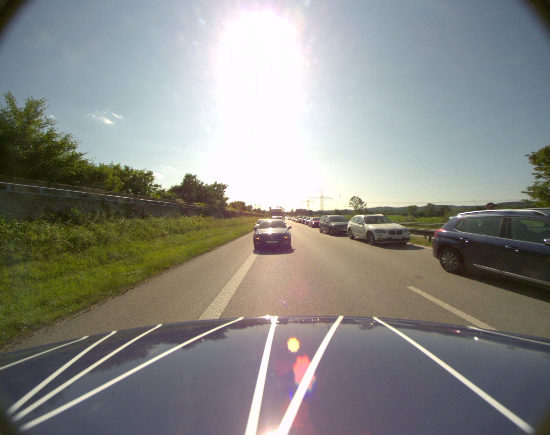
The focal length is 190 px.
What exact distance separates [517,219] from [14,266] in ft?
38.9

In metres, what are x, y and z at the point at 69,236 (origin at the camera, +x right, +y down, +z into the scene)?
(-7.54, 0.60, 7.04)

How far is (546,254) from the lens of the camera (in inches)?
118

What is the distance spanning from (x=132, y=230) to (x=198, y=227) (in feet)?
23.3

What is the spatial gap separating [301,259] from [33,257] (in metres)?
8.36

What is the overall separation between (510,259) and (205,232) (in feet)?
56.5

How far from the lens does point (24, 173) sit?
7.42 m

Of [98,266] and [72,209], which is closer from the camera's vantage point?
[98,266]

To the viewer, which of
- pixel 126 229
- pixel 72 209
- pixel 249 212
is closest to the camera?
pixel 72 209

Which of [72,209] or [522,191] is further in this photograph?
[522,191]

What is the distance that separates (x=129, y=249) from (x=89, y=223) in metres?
2.35

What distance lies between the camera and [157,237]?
442 inches

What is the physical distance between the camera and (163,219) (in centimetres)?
1452

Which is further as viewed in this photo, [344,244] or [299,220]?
[299,220]

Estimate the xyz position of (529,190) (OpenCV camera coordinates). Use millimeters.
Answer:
(22995, -2602, 17508)

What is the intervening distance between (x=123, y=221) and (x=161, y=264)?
601 cm

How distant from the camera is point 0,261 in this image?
16.7ft

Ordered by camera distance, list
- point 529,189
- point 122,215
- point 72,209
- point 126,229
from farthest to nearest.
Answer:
point 529,189
point 122,215
point 126,229
point 72,209

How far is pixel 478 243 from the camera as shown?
4.20 m

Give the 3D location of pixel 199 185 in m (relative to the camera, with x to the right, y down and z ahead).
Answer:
(-9.50, -4.21, 24.03)

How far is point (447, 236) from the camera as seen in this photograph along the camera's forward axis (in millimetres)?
4940

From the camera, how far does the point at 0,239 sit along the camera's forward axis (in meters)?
5.46

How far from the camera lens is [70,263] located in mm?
6145
